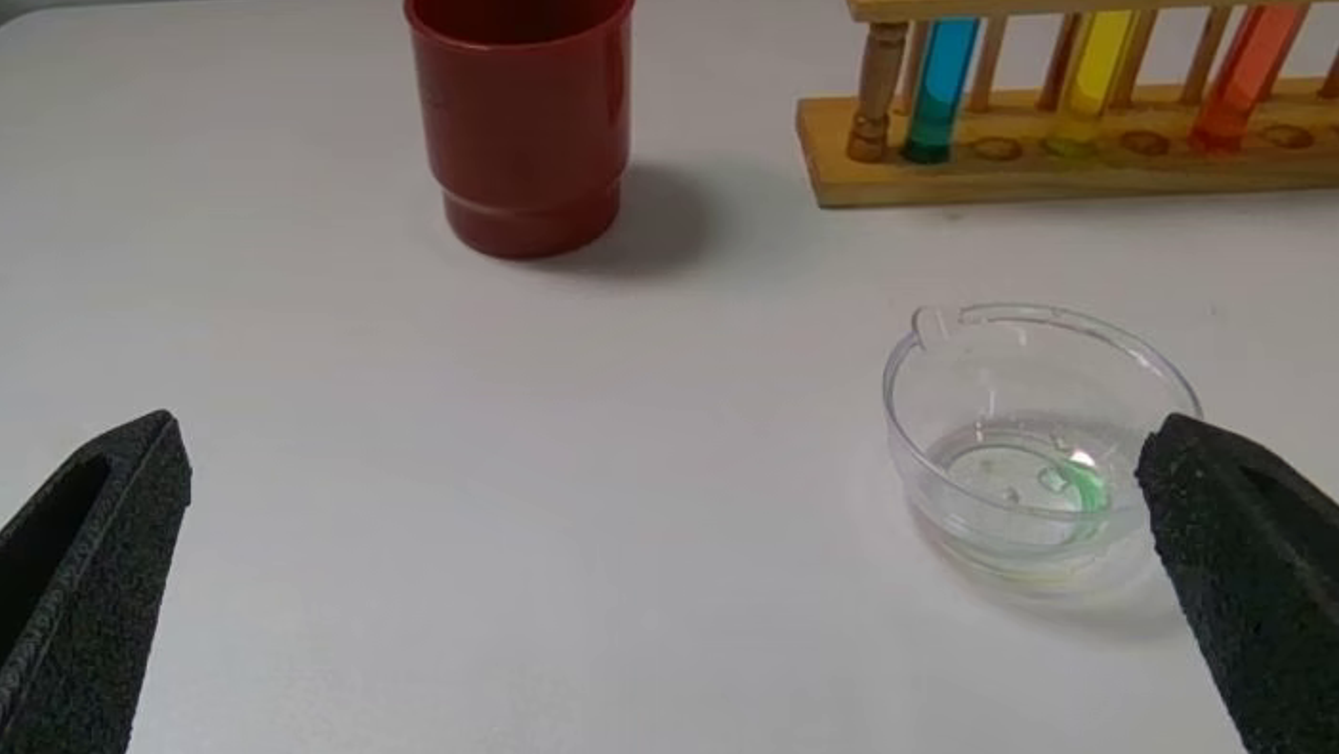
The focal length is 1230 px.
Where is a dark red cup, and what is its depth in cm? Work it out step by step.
Pixel: (521, 8)
Edges: (422, 102), (626, 102)
Apparent span = 626 - 422 = 204 px
True span ≈ 7.2 cm
Depth = focal length · true span / apparent span = 1230 · 7.2 / 204 = 43.4 cm
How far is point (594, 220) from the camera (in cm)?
47.3
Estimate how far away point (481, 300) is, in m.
0.46
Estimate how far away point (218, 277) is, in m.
0.47
